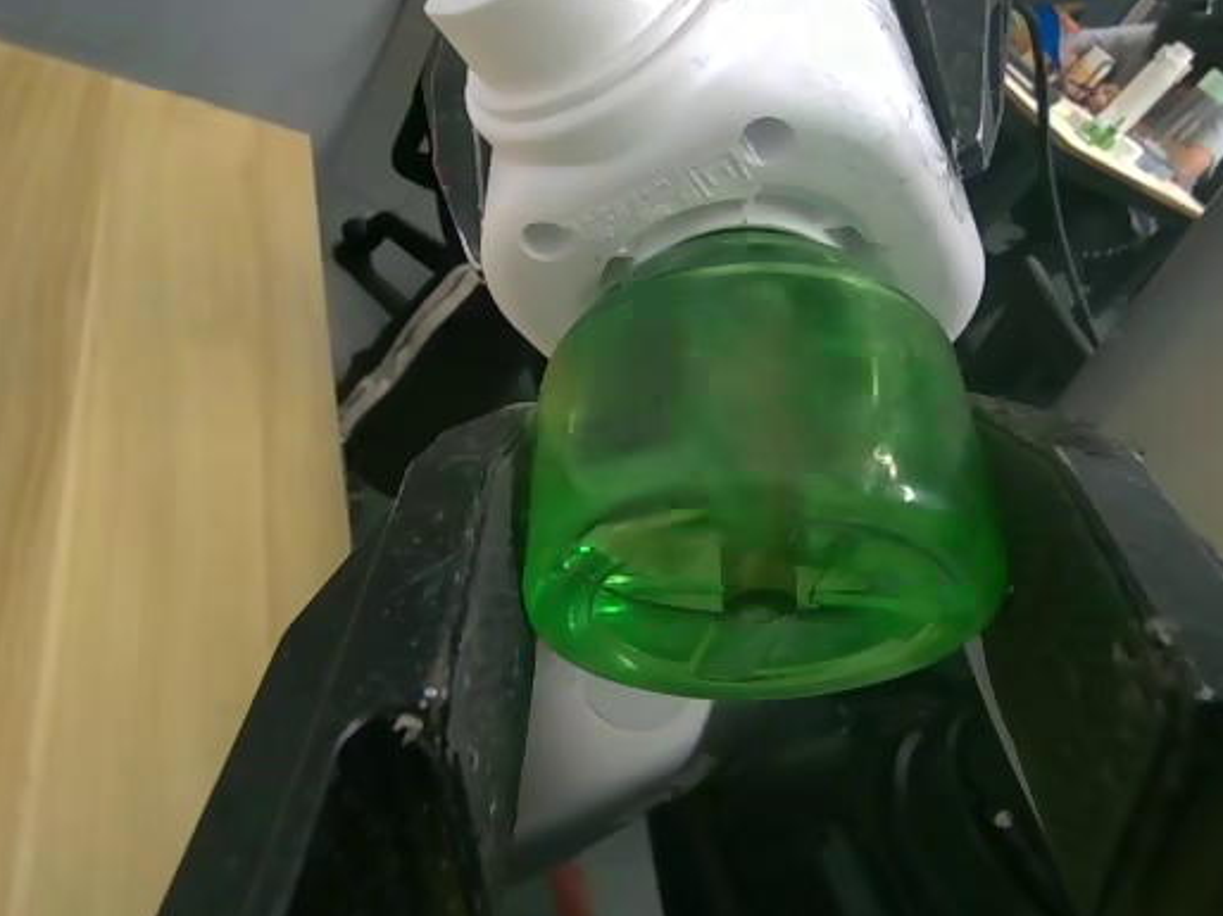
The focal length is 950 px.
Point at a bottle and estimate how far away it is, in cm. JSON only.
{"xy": [755, 503], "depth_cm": 7.3}
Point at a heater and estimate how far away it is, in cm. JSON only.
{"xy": [695, 98], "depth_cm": 8.6}
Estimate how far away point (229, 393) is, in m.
0.40
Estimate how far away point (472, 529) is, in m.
0.07
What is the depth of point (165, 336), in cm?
40.3
